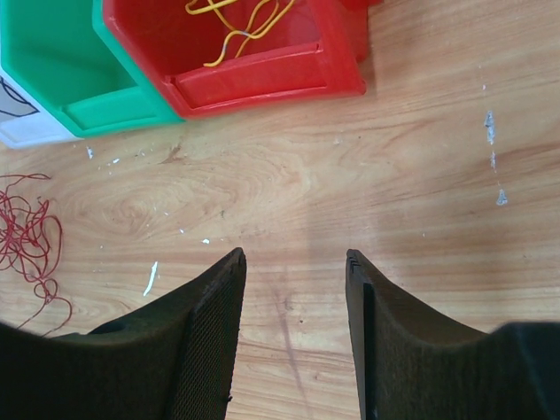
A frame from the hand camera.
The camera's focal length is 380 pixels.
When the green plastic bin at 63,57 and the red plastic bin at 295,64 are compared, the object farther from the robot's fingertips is the green plastic bin.
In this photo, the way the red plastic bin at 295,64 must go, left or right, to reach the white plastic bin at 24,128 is left.
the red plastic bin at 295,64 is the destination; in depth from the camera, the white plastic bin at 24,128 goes closer
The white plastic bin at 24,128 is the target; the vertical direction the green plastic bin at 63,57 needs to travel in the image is down.
